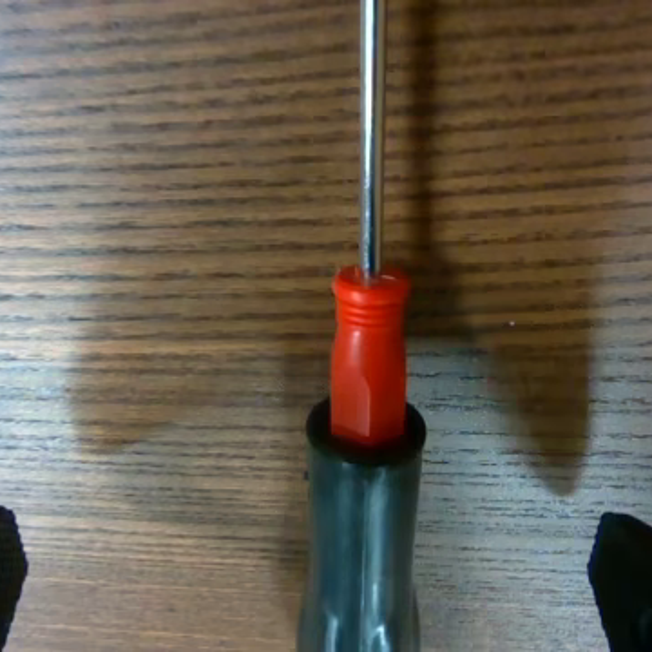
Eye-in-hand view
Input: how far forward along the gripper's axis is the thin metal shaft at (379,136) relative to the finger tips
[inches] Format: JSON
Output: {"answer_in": 0.3}
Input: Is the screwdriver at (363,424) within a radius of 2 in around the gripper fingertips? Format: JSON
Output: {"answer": true}
